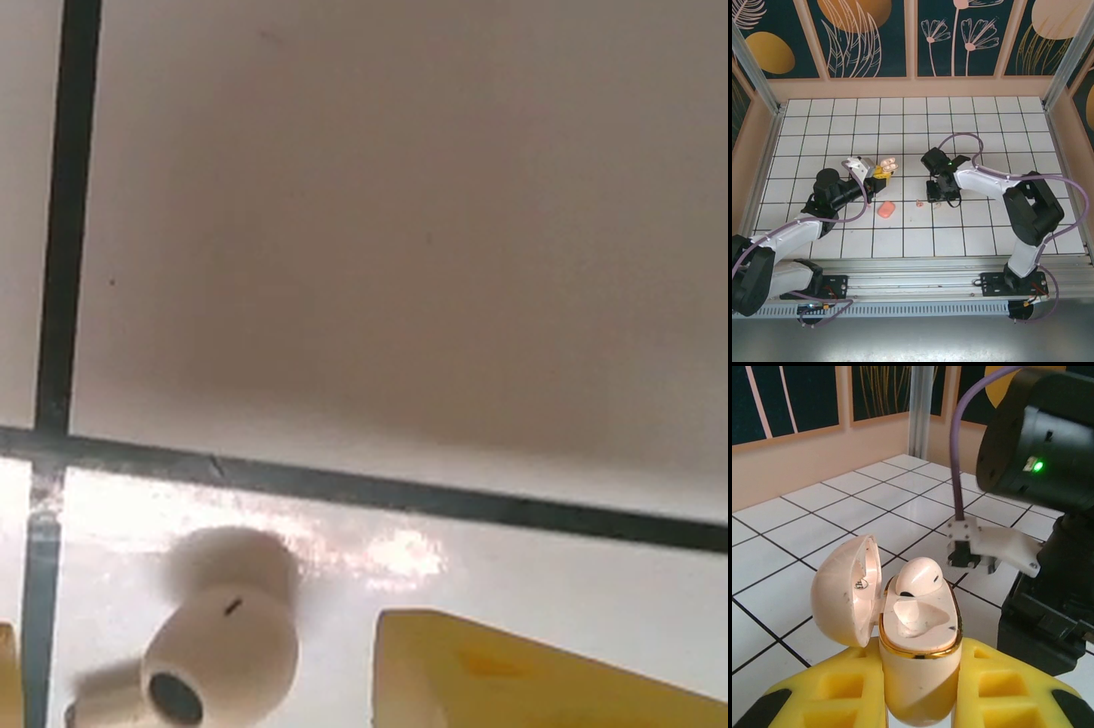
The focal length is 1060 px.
quick q: the pale earbud seen at <219, 659> under 0.3m from the cam? Reply YES or NO.
YES
quick q: point <46, 371> under 0.3m from the cam? Reply YES or NO.
YES
quick q: point <414, 256> under 0.3m from the cam? Reply YES or NO.
YES
